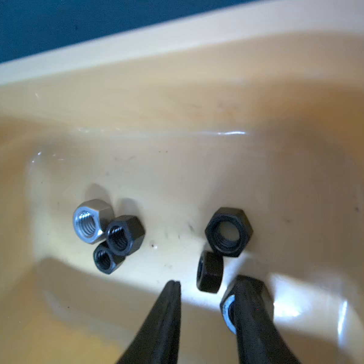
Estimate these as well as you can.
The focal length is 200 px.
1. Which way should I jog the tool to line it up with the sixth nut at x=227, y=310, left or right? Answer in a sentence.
For alignment with the sixth nut at x=227, y=310, the direction of travel is right.
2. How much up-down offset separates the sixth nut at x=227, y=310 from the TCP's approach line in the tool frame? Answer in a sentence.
In the gripper's frame, the sixth nut at x=227, y=310's up/down displacement from the approach line is 1.0cm down.
